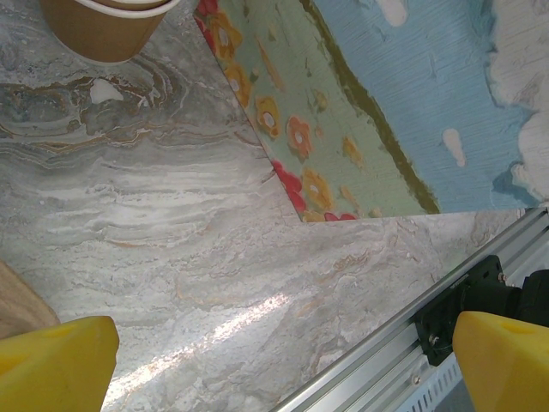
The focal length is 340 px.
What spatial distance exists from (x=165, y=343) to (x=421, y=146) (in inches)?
8.89

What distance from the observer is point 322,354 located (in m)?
0.328

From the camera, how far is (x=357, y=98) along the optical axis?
0.676ft

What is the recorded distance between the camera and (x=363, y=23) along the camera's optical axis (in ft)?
0.585

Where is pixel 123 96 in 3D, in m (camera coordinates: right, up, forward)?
(-0.118, 0.083, 0.253)

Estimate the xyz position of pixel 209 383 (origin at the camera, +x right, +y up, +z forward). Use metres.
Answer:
(-0.055, -0.142, 0.269)

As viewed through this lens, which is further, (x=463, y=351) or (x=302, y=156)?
(x=302, y=156)

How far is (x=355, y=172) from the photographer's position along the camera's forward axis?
0.241m

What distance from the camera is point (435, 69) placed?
16.4 cm

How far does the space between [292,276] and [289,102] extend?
158 mm

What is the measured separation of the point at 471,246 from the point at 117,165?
46.7 cm

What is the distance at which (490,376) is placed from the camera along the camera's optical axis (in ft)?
0.259

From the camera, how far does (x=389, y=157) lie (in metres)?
0.212

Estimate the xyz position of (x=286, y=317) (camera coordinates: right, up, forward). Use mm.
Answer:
(7, -102, 311)

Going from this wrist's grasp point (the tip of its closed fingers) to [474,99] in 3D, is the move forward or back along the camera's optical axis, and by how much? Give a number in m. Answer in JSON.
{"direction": "forward", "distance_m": 0.065}

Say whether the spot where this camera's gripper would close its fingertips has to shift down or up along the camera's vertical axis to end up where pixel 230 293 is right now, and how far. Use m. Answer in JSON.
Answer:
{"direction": "down", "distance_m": 0.038}

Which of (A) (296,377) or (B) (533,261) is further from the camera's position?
(B) (533,261)

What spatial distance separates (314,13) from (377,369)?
0.349 m

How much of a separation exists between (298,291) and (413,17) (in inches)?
9.41

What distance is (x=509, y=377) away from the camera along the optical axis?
0.072 m

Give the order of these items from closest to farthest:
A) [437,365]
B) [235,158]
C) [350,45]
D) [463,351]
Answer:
1. [463,351]
2. [350,45]
3. [235,158]
4. [437,365]

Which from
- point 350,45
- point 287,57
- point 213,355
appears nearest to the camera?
point 350,45

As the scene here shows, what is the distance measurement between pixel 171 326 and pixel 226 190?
0.117 meters

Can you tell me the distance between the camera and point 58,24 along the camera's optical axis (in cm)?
20.2

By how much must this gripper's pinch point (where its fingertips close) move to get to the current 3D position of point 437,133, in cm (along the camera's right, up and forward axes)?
(8.4, 7.4, 8.7)

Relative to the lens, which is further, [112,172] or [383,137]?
[112,172]

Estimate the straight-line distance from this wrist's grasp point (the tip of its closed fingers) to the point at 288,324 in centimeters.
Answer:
23.1
